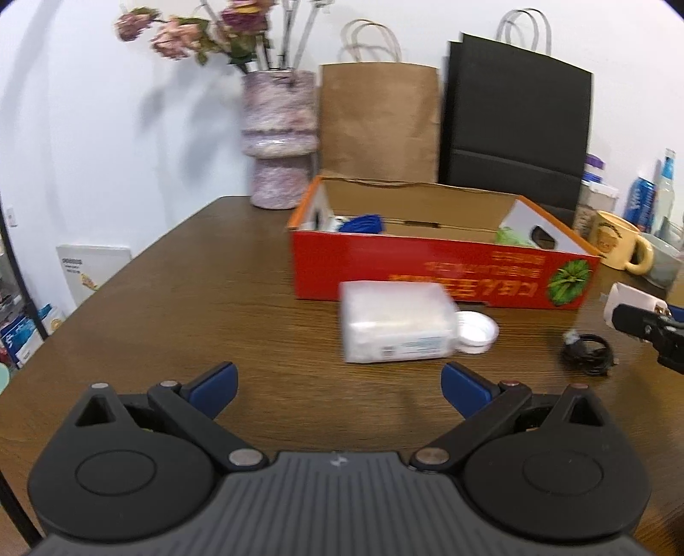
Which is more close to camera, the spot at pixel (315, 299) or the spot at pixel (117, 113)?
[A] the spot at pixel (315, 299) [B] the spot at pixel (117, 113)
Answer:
A
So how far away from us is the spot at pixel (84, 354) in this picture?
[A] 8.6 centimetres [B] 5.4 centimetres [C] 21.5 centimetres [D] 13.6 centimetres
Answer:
C
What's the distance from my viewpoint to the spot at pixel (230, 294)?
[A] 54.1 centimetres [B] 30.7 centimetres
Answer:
B
